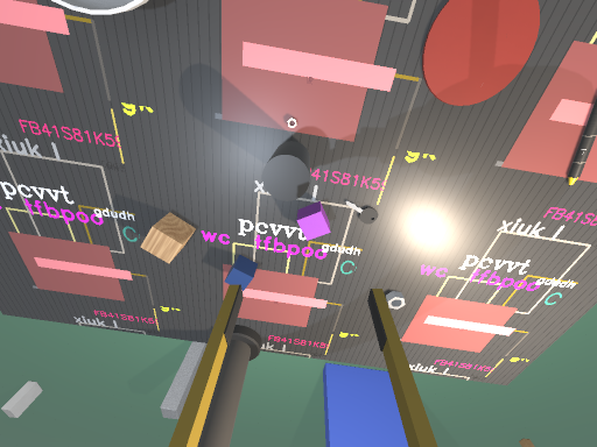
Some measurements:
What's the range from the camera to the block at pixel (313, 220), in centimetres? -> ~29.2 centimetres
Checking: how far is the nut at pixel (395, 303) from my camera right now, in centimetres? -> ~38.8 centimetres
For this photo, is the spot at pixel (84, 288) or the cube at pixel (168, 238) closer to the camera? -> the cube at pixel (168, 238)
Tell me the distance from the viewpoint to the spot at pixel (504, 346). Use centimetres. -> ~43.5 centimetres
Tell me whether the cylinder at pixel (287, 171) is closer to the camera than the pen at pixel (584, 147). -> yes
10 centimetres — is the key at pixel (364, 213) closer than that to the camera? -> no
